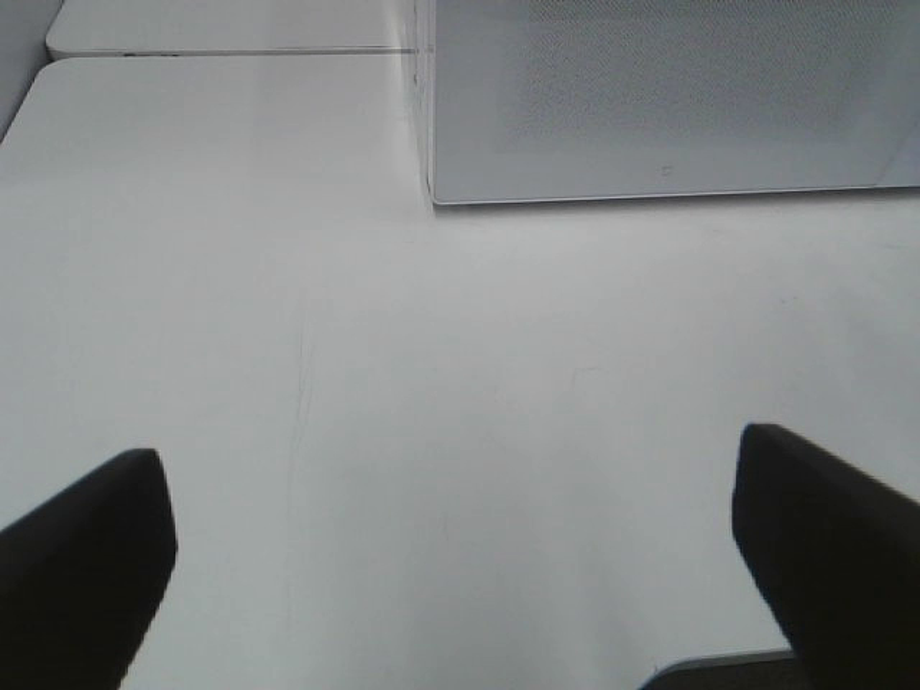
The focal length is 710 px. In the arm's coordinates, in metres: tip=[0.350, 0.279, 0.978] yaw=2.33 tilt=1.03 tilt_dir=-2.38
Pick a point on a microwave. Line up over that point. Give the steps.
Microwave: pixel (661, 101)
Spot straight below the gripper: below the image
Gap right in the image ≈ 0.148 m
Gap up in the image ≈ 0.378 m
Image right, in the arm's axes = (cos(yaw), sin(yaw)) = (cos(2.33), sin(2.33)) = (-0.688, 0.725)
Image up, in the arm's axes = (-sin(yaw), cos(yaw)) = (-0.725, -0.688)
Move = gap right * image right + gap up * image up = 0.148 * (-0.688, 0.725) + 0.378 * (-0.725, -0.688) = (-0.376, -0.153) m
Target = tip + move = (0.350, 0.279) + (-0.376, -0.153) = (-0.026, 0.126) m
Distance to move = sqrt((-0.376)^2 + (-0.153)^2) = 0.406 m
Already lined up (within 0.02 m)? 0.406 >= 0.02, so no
